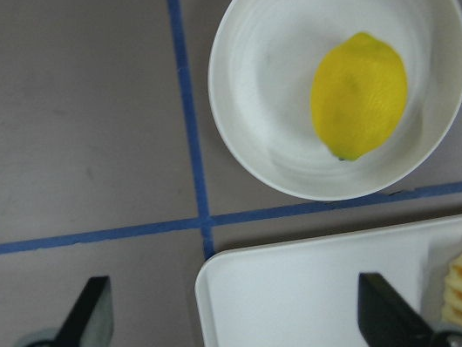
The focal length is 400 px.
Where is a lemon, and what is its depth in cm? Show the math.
Location: (360, 83)
Edge pixels: (328, 149), (385, 44)
Size in pixels = sqrt((385 - 328)^2 + (149 - 44)^2) = 119 px
Actual size: about 8.4 cm
Depth = focal length * actual size / size in pixels = 400 * 8.4 / 119 = 28.2 cm
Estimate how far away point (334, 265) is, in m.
0.369
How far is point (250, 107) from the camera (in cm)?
33.4
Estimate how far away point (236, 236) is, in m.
0.367
